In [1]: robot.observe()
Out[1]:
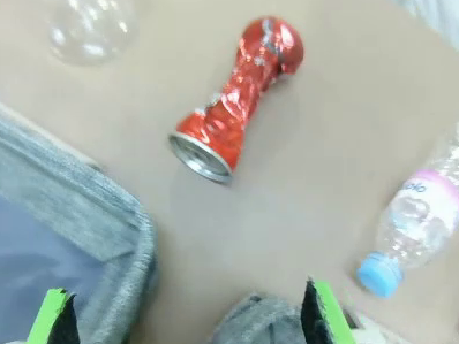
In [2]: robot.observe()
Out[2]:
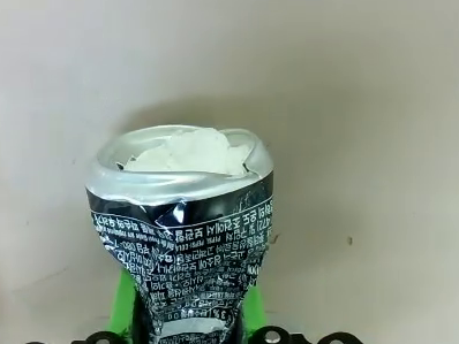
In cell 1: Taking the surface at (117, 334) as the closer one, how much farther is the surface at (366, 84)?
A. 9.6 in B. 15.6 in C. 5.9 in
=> C. 5.9 in
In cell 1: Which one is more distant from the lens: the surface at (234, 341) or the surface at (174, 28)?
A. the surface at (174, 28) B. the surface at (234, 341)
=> A. the surface at (174, 28)
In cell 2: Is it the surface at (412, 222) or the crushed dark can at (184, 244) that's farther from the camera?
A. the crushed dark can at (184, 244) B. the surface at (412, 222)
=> B. the surface at (412, 222)
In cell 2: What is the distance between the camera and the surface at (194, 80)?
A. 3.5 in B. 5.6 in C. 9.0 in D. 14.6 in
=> B. 5.6 in
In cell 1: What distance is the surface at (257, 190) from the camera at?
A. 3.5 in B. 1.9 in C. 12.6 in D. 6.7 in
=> C. 12.6 in
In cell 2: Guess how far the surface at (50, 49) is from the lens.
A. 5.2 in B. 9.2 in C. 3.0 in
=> A. 5.2 in
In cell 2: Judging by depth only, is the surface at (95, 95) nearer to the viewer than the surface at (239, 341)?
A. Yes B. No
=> B. No
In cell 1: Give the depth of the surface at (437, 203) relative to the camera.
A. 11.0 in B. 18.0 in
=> A. 11.0 in
